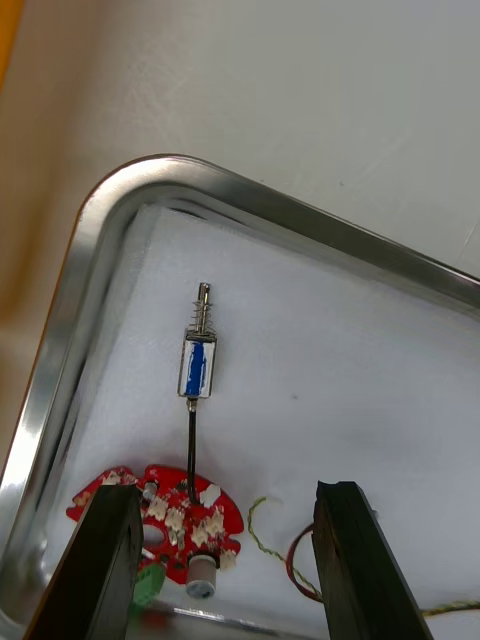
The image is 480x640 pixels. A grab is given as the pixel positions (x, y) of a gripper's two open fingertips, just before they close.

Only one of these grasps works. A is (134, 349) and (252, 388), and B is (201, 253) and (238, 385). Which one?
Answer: A

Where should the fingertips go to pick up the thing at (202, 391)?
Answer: [[157, 356], [234, 364]]

